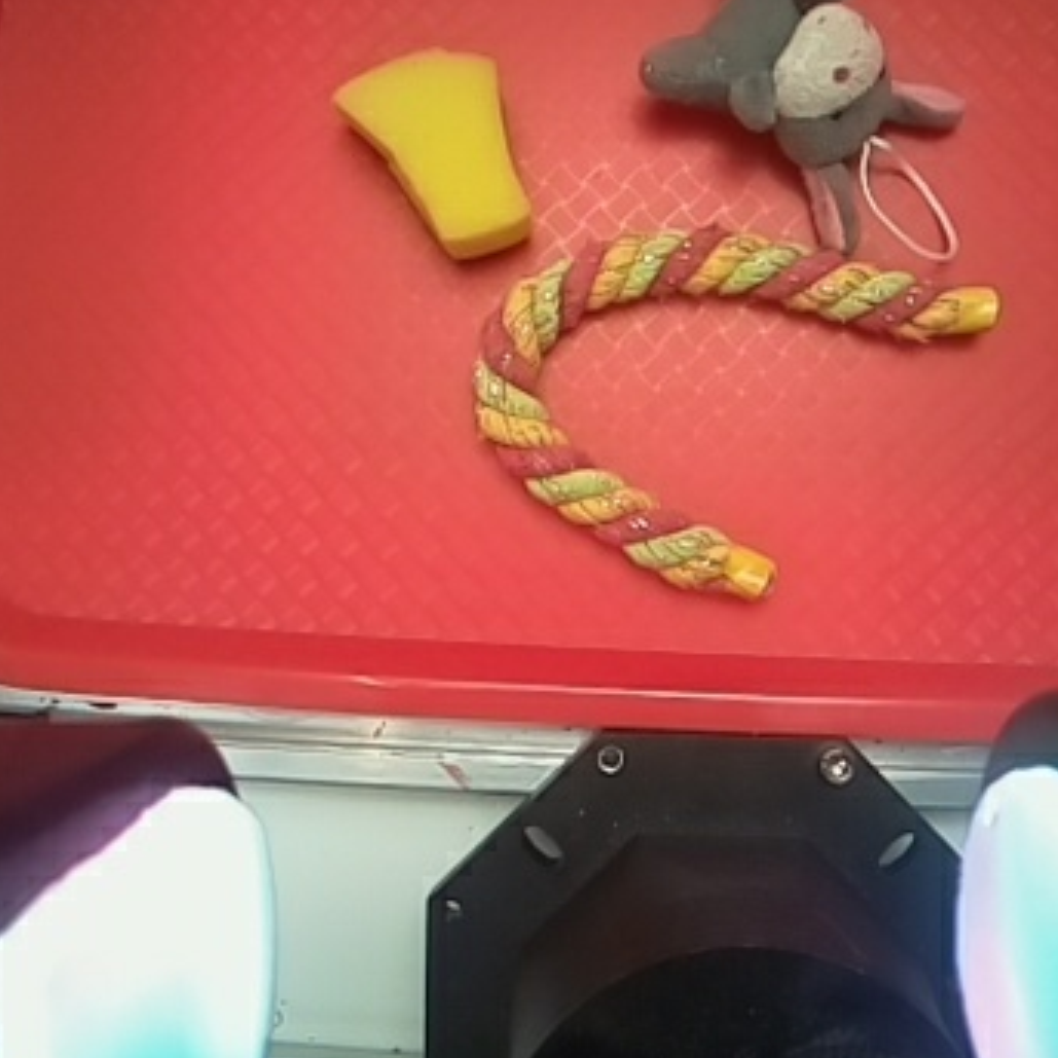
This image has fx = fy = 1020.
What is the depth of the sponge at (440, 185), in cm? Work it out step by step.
Real size ~ 6.2 cm
Edge pixels: (408, 57), (459, 261)
Size in the image = sqrt((459 - 408)**2 + (261 - 57)**2) = 210 px
Distance from the camera = focal length * real size / size in the image = 1020 * 6.2 / 210 = 30.1 cm
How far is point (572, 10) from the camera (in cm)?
30.6
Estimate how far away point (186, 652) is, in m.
0.284
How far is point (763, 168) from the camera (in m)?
0.300
